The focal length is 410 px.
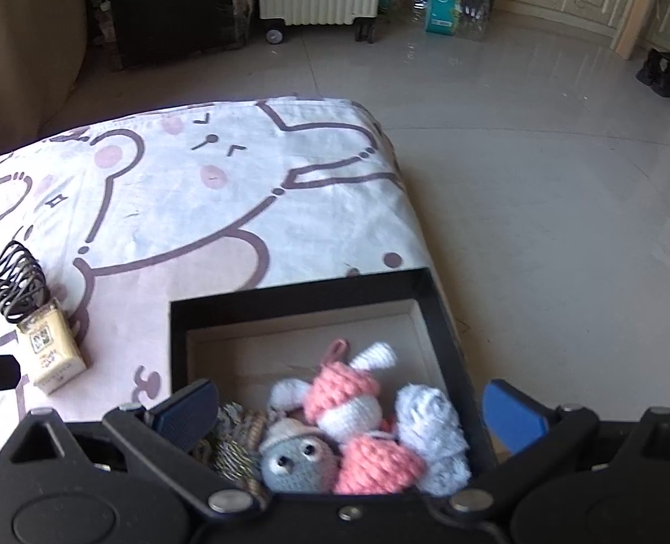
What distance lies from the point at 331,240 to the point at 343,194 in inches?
2.63

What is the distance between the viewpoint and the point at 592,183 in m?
0.778

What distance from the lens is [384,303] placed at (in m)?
0.346

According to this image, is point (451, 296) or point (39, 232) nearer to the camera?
point (39, 232)

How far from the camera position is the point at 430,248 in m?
0.641

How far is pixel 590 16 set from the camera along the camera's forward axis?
4.883 ft

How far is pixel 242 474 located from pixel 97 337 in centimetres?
19.9

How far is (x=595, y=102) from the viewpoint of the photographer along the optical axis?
103.3 centimetres

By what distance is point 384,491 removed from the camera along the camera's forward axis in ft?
0.749

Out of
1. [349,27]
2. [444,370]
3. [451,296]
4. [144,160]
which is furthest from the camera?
[349,27]

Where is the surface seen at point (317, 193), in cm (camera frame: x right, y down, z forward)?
(-1.9, -8.8, 45.3)

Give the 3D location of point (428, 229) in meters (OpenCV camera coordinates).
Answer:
(0.155, -0.072, 0.667)

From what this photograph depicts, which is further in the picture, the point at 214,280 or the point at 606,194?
the point at 606,194

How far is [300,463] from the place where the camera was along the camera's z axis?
239 mm

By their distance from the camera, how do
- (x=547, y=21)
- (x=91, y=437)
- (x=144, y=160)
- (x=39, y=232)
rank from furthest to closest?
(x=547, y=21), (x=144, y=160), (x=39, y=232), (x=91, y=437)

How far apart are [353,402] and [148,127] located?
0.479 m

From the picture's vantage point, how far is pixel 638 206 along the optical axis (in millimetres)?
752

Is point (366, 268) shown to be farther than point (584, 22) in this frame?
No

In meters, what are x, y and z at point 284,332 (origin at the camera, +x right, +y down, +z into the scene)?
(-0.043, 0.051, 0.348)

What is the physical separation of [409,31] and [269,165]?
3.372 ft

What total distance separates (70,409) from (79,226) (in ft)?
0.732

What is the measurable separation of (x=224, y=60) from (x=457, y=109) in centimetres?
64.6

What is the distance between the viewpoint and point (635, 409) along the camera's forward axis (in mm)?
479
